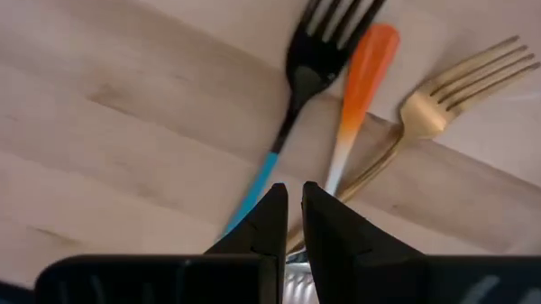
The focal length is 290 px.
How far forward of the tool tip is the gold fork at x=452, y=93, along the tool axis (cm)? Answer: 2.7 centimetres.
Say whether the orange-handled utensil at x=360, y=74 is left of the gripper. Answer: No.
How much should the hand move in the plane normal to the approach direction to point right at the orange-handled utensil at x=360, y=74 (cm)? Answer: 2.7 centimetres to the right / 4.0 centimetres up.
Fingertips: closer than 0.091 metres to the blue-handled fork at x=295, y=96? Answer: Yes.
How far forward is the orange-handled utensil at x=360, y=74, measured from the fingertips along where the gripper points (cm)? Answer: 2.7 centimetres.
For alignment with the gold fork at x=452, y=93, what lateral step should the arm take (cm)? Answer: 6.7 centimetres to the right.
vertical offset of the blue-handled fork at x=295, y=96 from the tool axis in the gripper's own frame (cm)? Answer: 3.0 centimetres up.
